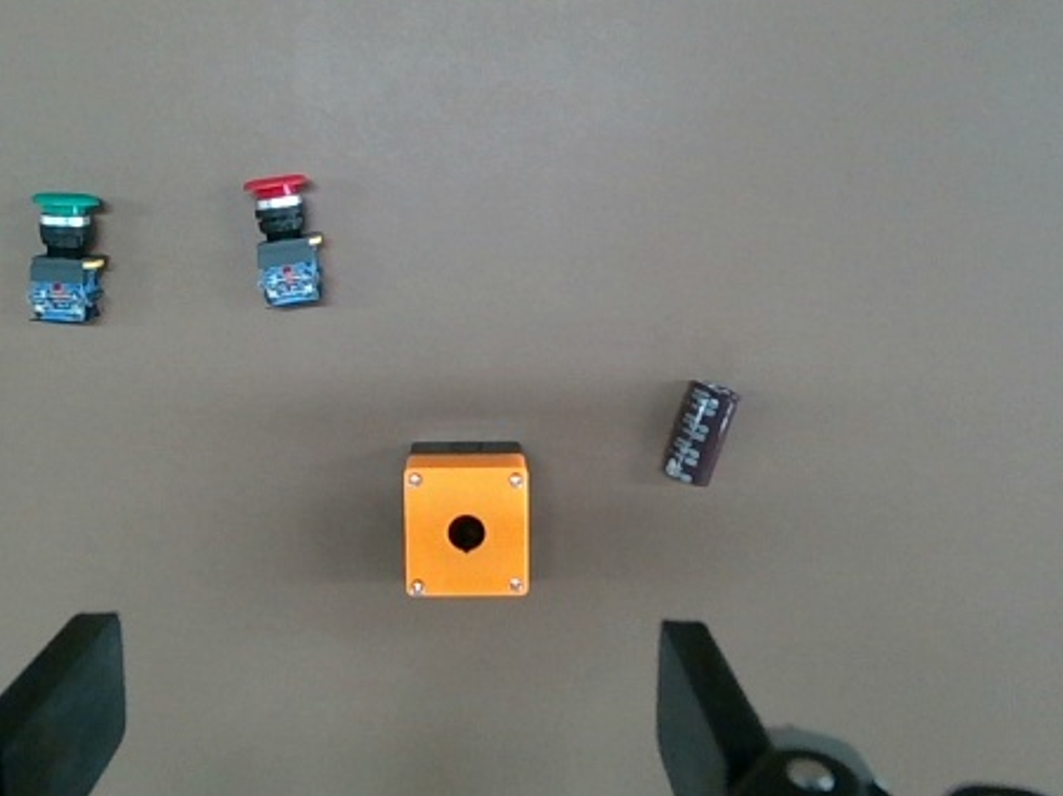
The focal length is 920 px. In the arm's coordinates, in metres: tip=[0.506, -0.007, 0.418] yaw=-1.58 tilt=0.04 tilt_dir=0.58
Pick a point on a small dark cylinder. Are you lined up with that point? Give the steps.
Small dark cylinder: pixel (698, 433)
Going straight down, the gripper lands at: (450, 349)
Gap right in the picture ≈ 0.152 m
Gap up in the picture ≈ -0.053 m
Picture right, in the arm's axes = (cos(yaw), sin(yaw)) = (cos(-1.58), sin(-1.58)) = (-0.009, -1.000)
Picture up, in the arm's axes = (-sin(yaw), cos(yaw)) = (1.000, -0.009)
Move = gap right · picture right + gap up · picture up = 0.152 · (-0.009, -1.000) + (-0.053) · (1.000, -0.009) = (-0.054, -0.152) m
Goal = tip + move = (0.506, -0.007) + (-0.054, -0.152) = (0.452, -0.159) m
Distance to move = √((-0.054)² + (-0.152)²) = 0.161 m
Lined up (within 0.02 m)? 0.161 ≥ 0.02, so no
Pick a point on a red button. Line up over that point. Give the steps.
Red button: pixel (284, 242)
Going straight down, the gripper lands at: (450, 349)
Gap right in the picture ≈ -0.099 m
Gap up in the picture ≈ 0.070 m
Picture right, in the arm's axes = (cos(yaw), sin(yaw)) = (cos(-1.58), sin(-1.58)) = (-0.009, -1.000)
Picture up, in the arm's axes = (-sin(yaw), cos(yaw)) = (1.000, -0.009)
Move = gap right · picture right + gap up · picture up = -0.099 · (-0.009, -1.000) + 0.070 · (1.000, -0.009) = (0.071, 0.098) m
Goal = tip + move = (0.506, -0.007) + (0.071, 0.098) = (0.577, 0.091) m
Distance to move = √(0.071² + 0.098²) = 0.121 m
Lined up to begin with (within 0.02 m)? 0.121 ≥ 0.02, so no
